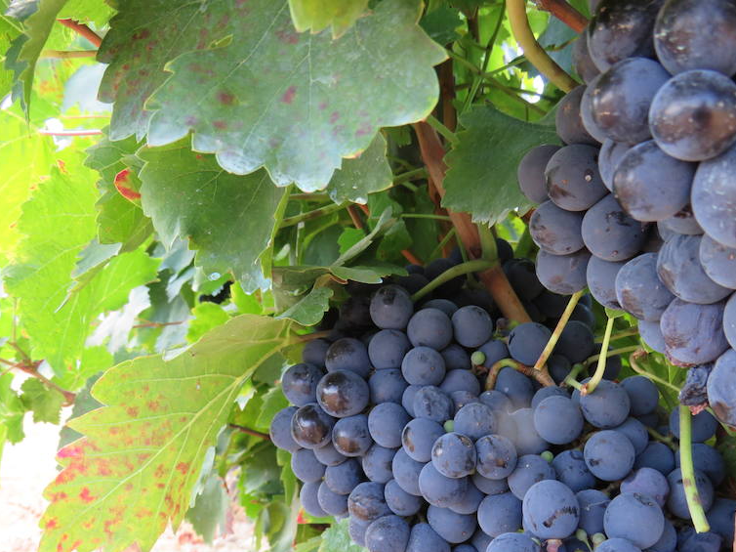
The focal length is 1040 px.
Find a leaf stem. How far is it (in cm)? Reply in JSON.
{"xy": [690, 472], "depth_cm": 25.4}
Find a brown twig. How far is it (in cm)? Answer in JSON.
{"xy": [469, 228], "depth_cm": 31.8}
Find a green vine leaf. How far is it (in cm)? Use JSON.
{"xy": [151, 439], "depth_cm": 31.0}
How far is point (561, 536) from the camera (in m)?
0.26
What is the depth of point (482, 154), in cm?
28.9
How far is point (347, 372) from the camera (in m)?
0.29
